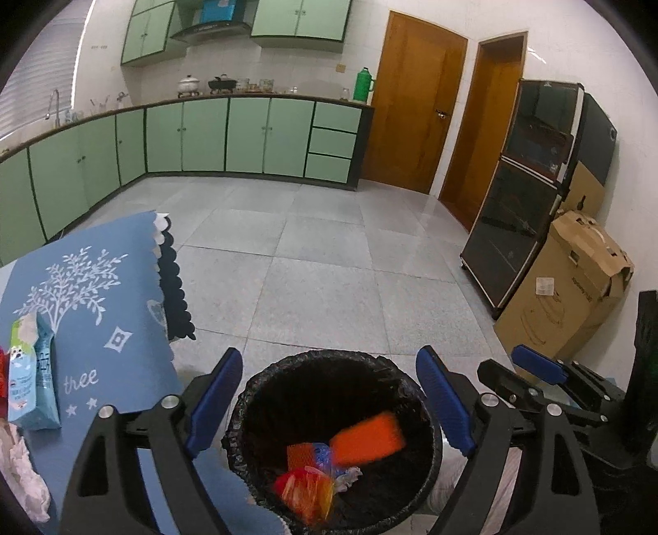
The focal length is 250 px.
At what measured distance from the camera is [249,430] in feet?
1.100

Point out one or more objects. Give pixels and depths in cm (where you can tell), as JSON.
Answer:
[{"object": "red paper cone", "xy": [304, 491]}, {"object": "counter", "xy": [94, 296]}, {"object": "dark glass cabinet", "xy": [531, 193]}, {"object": "trash bin", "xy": [246, 411], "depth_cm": 33.9}, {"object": "floor", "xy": [329, 267], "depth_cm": 116.4}, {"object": "cardboard box", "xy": [571, 288]}]

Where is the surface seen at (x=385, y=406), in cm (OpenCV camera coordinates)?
(10.9, 24.8, 44.5)

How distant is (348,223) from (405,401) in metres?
1.292

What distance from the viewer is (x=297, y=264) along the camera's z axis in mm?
1151

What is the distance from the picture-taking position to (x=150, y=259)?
10.48 inches

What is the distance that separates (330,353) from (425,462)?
0.869 feet

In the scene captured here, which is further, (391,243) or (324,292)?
(391,243)

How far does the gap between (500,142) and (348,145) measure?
55.82 inches

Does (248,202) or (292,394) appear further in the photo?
(248,202)

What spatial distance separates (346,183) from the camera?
2.047m

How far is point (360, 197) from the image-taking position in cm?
201.0

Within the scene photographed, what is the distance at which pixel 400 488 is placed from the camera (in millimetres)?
305

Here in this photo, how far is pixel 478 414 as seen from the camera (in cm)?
6.5

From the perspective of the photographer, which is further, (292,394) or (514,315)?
(514,315)

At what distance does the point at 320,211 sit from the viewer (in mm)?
1643

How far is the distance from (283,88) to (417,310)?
2330 millimetres

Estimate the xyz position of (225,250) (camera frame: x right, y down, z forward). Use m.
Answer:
(-0.506, -0.142, 1.144)
